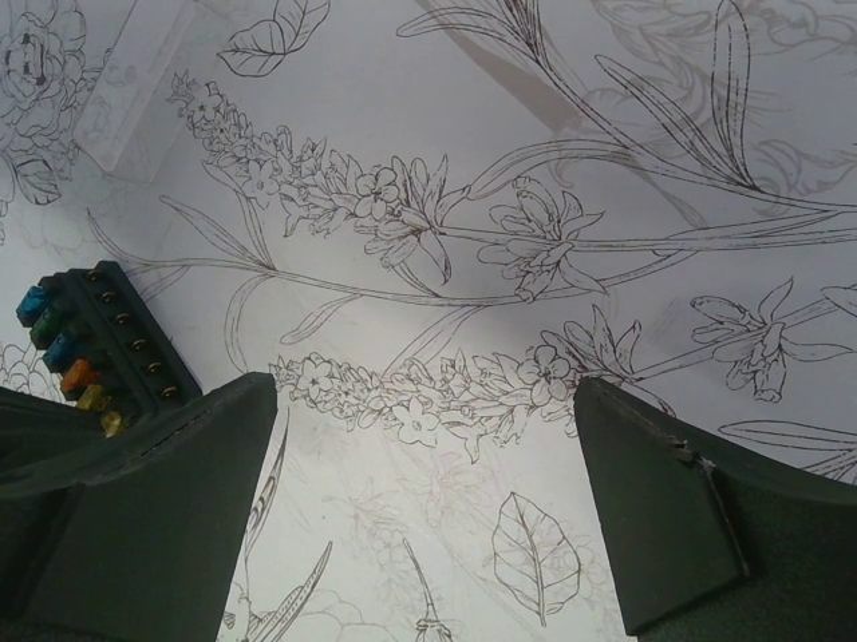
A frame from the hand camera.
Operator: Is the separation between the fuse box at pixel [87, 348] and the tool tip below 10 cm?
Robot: no
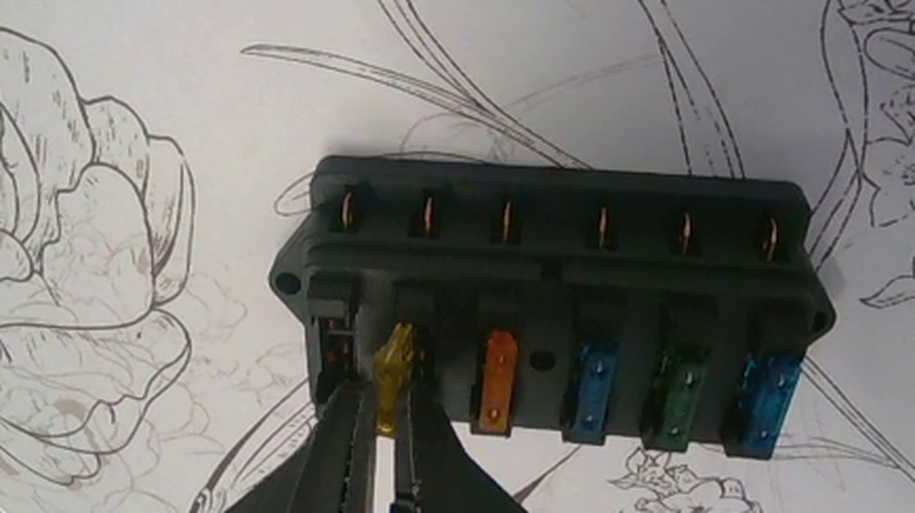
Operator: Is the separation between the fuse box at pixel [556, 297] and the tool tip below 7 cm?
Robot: yes
